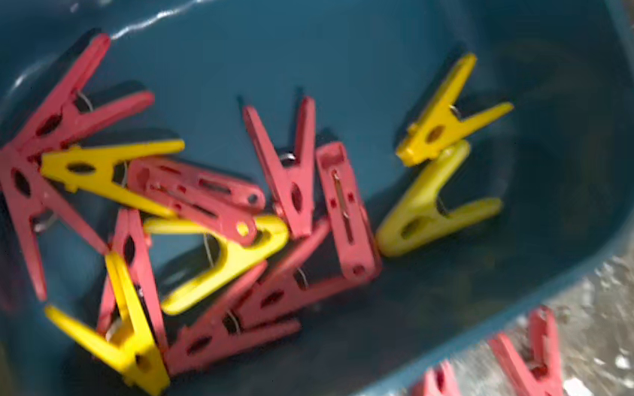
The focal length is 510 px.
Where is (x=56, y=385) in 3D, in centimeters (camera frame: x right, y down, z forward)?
(-9.4, 6.3, 17.1)

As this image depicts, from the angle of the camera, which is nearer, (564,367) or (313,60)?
(313,60)

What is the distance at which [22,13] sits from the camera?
0.16 metres

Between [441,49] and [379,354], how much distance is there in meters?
0.14

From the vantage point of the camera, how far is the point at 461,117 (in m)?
0.25

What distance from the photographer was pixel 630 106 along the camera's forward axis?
0.662 feet

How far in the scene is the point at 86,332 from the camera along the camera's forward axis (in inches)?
6.55

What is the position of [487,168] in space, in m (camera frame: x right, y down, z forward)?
(0.076, -0.013, 0.251)

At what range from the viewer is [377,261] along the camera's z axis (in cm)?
22.6

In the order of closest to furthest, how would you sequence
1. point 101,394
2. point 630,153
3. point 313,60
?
point 101,394
point 630,153
point 313,60

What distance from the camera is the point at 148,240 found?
7.68 inches

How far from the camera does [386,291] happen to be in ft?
0.72

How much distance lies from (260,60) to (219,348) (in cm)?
11.5

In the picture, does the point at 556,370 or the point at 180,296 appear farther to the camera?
the point at 556,370

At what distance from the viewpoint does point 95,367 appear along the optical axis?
0.19m

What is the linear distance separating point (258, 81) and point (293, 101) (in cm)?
1.8

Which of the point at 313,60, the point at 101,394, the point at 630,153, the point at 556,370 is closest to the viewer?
the point at 101,394

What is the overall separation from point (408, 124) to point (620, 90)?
0.08 metres

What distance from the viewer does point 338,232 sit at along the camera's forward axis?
0.21 meters

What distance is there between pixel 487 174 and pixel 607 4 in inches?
3.14

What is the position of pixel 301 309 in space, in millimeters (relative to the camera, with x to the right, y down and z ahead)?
(-8, 43, 215)

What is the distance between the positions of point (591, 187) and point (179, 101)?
0.544 feet

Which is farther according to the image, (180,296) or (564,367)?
(564,367)
